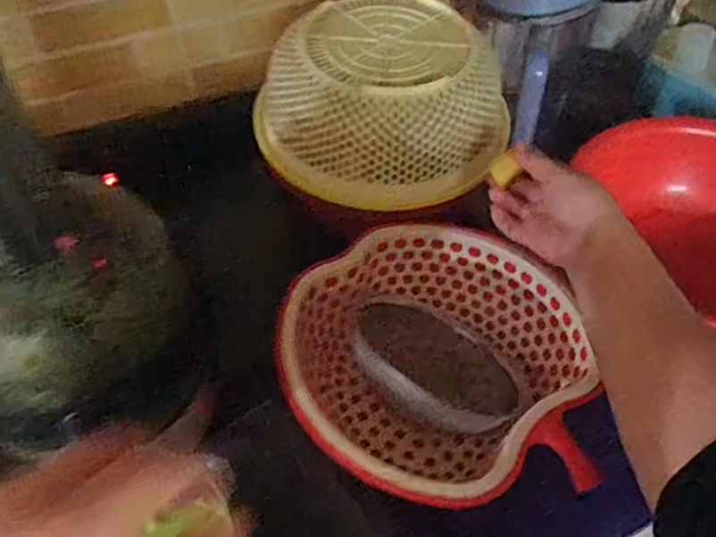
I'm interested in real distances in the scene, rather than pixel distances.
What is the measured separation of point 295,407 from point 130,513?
0.961 feet

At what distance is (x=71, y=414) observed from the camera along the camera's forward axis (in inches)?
16.45

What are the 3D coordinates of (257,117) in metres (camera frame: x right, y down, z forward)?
(-0.116, -0.175, 0.709)

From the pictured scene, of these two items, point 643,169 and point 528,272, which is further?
point 643,169

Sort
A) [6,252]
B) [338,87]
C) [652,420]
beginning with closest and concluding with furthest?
[6,252]
[652,420]
[338,87]

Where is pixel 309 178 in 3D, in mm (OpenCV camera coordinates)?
(-51, -95, 649)

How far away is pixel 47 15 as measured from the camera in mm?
653

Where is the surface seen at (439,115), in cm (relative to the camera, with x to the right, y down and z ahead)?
(8.0, -14.9, 59.7)

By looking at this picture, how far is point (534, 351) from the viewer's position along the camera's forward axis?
61.6 centimetres

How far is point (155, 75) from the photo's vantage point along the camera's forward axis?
74.0 centimetres

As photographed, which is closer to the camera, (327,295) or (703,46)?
(327,295)

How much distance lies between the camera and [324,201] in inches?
25.43

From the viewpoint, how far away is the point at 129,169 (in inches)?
33.35

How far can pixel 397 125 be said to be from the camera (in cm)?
59.8

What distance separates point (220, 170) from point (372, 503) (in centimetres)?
52.4

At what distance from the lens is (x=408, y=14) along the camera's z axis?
67.3 cm

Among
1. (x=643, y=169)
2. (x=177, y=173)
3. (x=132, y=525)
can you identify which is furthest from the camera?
(x=177, y=173)

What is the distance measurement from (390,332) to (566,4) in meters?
0.41

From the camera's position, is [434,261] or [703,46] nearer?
[434,261]

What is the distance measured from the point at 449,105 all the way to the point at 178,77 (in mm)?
355

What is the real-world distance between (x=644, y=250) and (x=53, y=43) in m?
0.64

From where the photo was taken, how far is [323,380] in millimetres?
599

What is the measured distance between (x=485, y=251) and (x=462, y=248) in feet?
0.08
